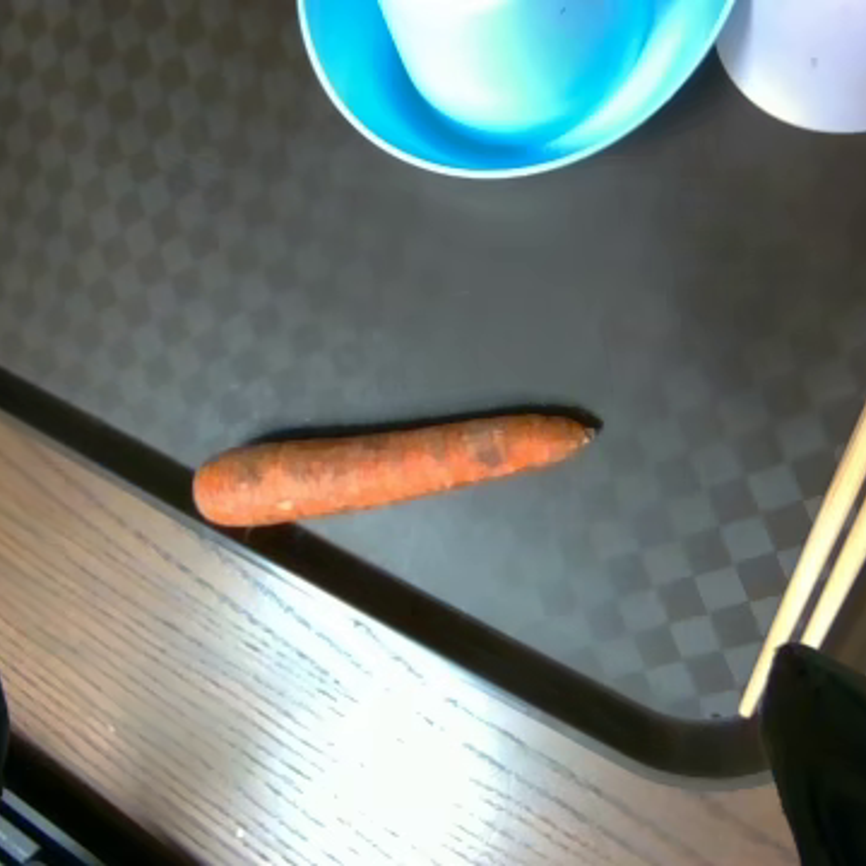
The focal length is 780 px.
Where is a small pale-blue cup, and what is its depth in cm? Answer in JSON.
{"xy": [439, 123], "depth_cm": 23.6}
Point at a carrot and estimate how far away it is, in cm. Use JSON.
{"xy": [280, 482], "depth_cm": 25.8}
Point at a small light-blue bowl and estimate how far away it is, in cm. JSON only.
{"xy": [354, 56], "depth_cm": 22.8}
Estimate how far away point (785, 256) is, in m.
0.229
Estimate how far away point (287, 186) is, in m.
0.279
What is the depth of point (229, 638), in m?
0.304
